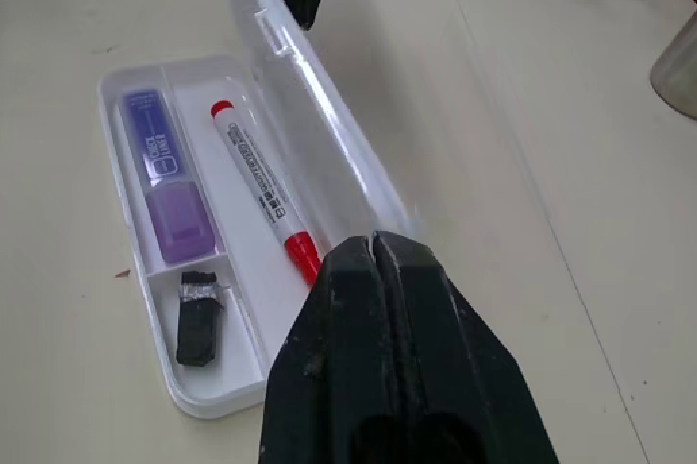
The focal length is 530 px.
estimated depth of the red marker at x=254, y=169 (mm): 291
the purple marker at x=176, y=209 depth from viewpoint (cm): 26.3
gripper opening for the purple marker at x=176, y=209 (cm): 2.4
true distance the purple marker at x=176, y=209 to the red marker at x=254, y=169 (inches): 2.0
